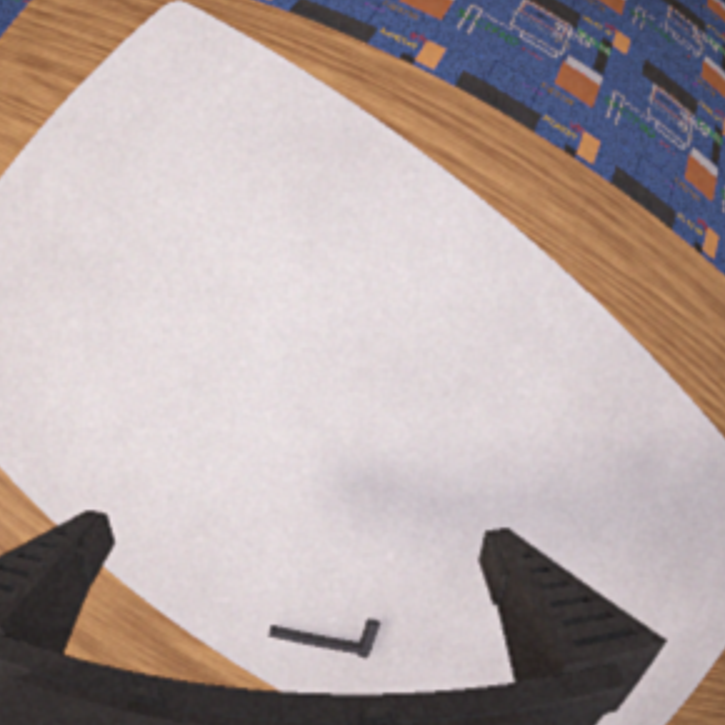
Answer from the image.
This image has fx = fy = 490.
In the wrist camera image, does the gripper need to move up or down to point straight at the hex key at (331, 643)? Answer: down
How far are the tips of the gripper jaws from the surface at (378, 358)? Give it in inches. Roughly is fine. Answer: 3 inches
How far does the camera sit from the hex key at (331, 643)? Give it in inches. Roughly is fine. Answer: 6 inches
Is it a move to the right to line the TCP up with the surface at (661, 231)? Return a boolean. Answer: true
